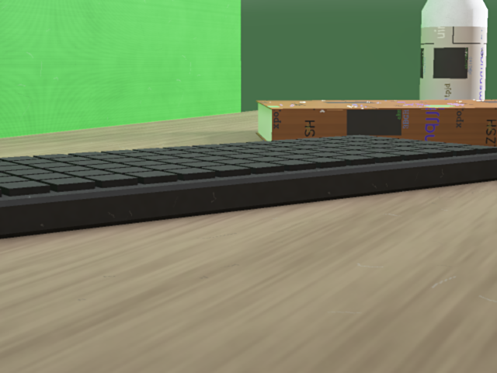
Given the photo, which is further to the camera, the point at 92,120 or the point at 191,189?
the point at 92,120

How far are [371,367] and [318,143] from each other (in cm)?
34.5

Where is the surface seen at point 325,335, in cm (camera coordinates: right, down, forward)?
(1.8, 3.4, 21.0)

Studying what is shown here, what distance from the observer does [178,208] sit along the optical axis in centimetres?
36.9

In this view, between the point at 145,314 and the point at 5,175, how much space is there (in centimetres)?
16.9

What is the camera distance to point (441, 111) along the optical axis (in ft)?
2.237

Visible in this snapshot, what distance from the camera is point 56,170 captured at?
0.392 metres

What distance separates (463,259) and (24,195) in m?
0.161

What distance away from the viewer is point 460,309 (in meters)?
0.232

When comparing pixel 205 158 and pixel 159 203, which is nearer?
pixel 159 203

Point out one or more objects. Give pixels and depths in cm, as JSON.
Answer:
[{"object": "keyboard", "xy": [222, 179], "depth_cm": 38.6}]

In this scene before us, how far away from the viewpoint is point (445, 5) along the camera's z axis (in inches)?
33.58

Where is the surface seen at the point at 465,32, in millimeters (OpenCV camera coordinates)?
(203, -144, 851)

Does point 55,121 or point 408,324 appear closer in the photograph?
point 408,324

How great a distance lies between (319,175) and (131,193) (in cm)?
9.7

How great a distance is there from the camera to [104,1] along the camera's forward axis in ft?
3.345

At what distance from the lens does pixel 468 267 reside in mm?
280

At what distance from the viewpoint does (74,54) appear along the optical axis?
0.975m
